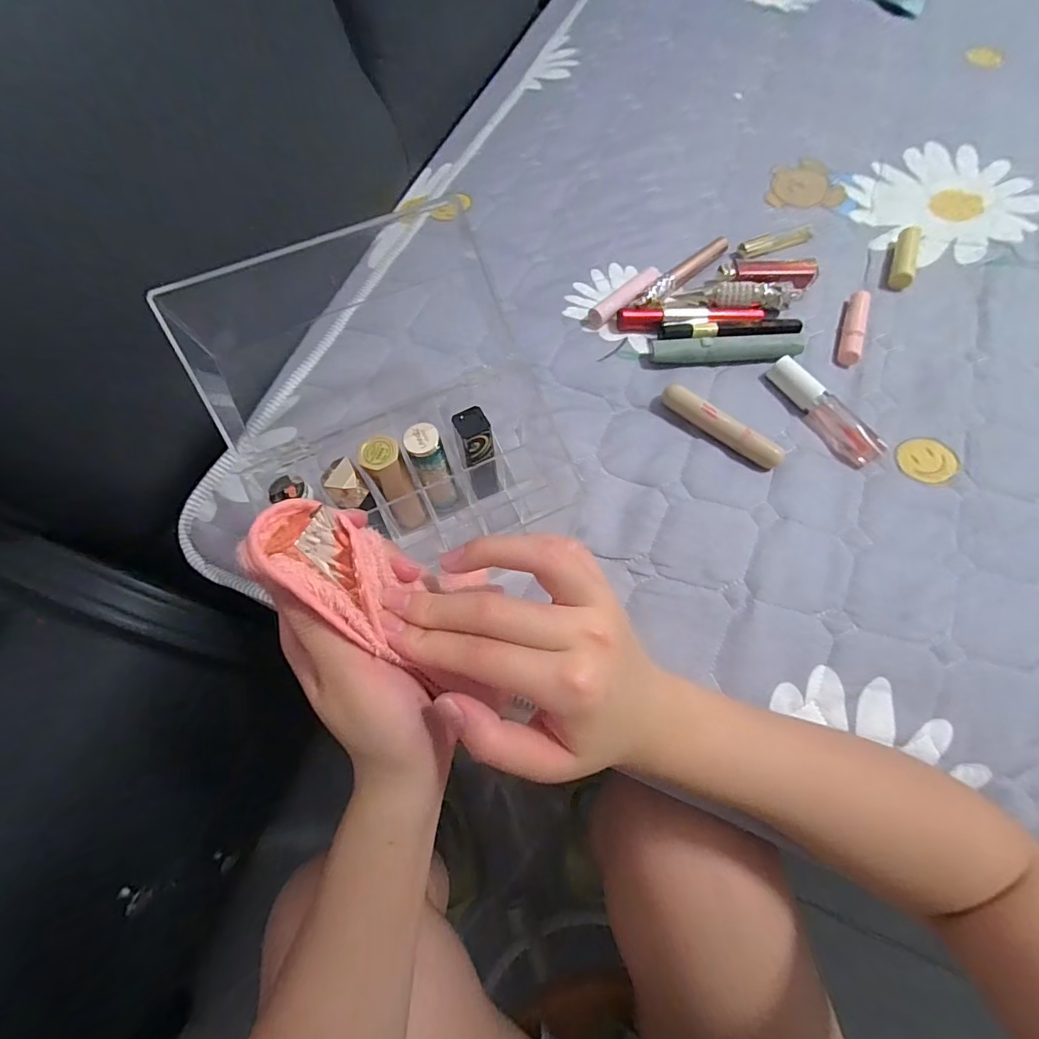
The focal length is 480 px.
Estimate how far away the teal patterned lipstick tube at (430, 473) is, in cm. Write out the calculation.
Edge pixels: (415, 423), (444, 512)
Physical span ≈ 6.3 cm
Span in the image = √((444 - 415)² + (512 - 423)²) = 94 px
Depth = focal length · physical span / span in the image = 480 · 6.3 / 94 = 32.2 cm
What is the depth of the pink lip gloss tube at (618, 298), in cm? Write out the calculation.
Edge pixels: (588, 325), (655, 267)
Physical span ≈ 8.0 cm
Span in the image = √((655 - 588)² + (325 - 267)²) = 89 px
Depth = focal length · physical span / span in the image = 480 · 8.0 / 89 = 43.1 cm
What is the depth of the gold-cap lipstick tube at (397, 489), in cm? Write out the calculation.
Edge pixels: (372, 437), (410, 531)
Physical span ≈ 6.7 cm
Span in the image = √((410 - 372)² + (531 - 437)²) = 101 px
Depth = focal length · physical span / span in the image = 480 · 6.7 / 101 = 31.8 cm
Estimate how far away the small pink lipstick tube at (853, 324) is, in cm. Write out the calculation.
Edge pixels: (861, 290), (847, 367)
Physical span ≈ 7.1 cm
Span in the image = √((861 - 847)² + (367 - 290)²) = 78 px
Depth = focal length · physical span / span in the image = 480 · 7.1 / 78 = 43.7 cm
